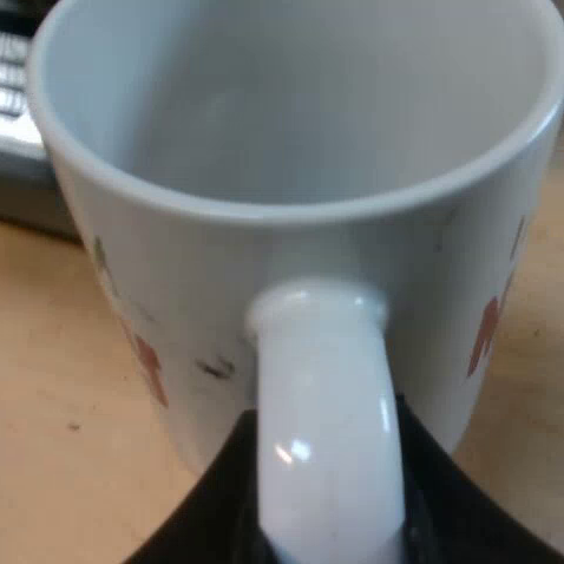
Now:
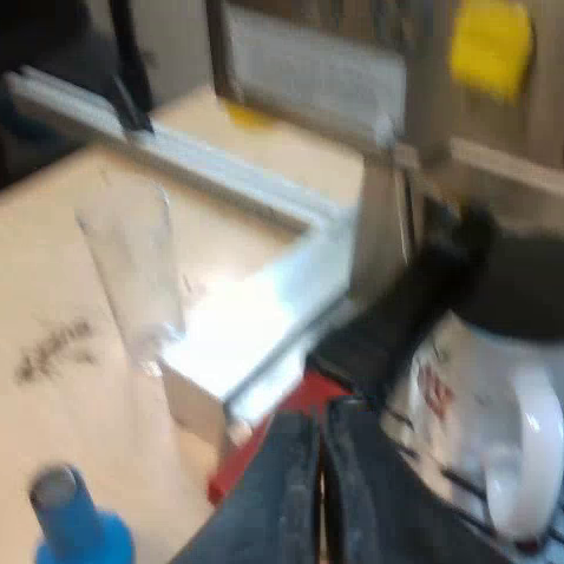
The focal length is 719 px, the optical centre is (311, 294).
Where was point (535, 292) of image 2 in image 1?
out of view
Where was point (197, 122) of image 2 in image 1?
out of view
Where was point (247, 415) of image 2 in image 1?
out of view
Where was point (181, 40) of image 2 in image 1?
out of view
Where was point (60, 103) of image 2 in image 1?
out of view
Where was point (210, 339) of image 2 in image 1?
out of view
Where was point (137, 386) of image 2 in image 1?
out of view
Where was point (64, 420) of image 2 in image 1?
out of view
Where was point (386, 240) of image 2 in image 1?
out of view
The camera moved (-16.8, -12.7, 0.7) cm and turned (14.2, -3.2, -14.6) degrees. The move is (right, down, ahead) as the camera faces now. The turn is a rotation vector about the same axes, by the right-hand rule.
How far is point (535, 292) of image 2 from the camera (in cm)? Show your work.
In image 1: out of view, so can't triangulate
Estimated depth ≈ 31.1 cm
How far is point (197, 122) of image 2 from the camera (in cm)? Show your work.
In image 1: out of view, so can't triangulate
Estimated depth ≈ 71.2 cm
